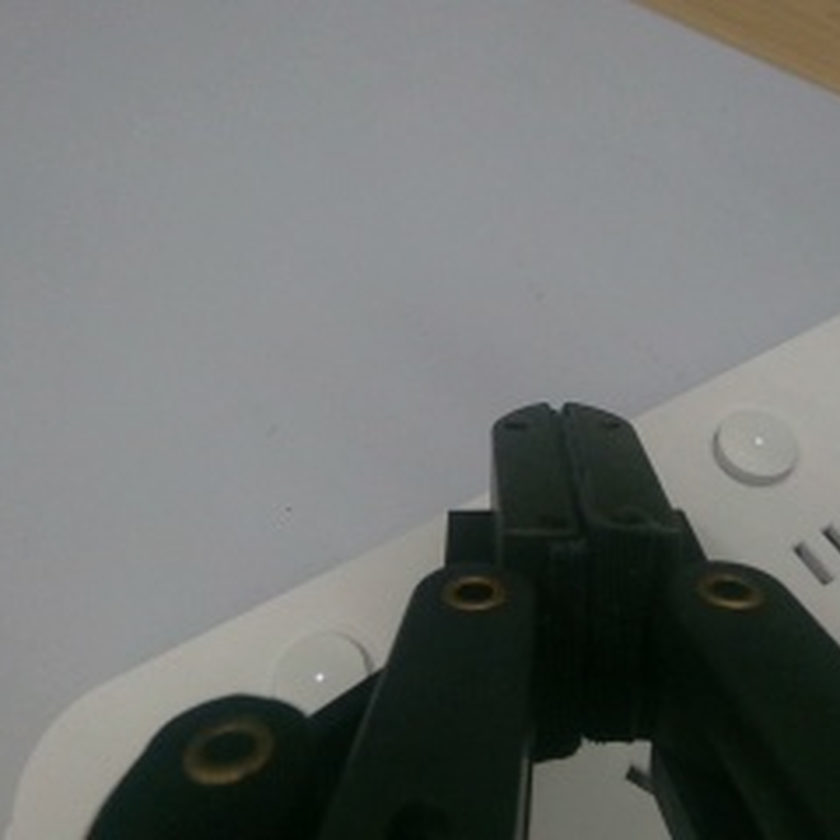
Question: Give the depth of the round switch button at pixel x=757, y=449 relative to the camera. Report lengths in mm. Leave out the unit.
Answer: 137

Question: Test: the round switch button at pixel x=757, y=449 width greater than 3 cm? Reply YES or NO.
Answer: NO.

